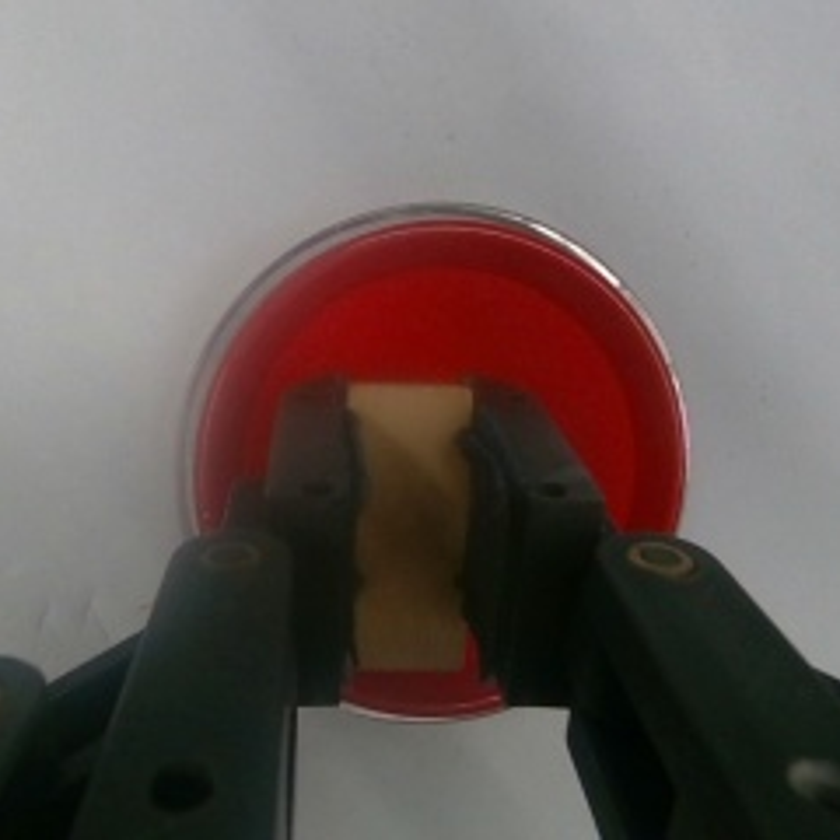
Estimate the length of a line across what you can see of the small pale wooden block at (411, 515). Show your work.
True span ~ 3.7 cm
Edge pixels: (411, 386), (411, 673)
Apparent span = 673 - 386 = 287 px
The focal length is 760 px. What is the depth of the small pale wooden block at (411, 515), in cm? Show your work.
Distance from the camera = focal length * true span / apparent span = 760 * 3.7 / 287 = 9.8 cm
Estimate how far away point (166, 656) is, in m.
0.06
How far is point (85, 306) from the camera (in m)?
0.12
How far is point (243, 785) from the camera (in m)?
0.05
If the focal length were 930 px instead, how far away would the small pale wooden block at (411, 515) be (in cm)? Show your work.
Distance from the camera = focal length * true span / apparent span = 930 * 3.7 / 287 = 12.0 cm
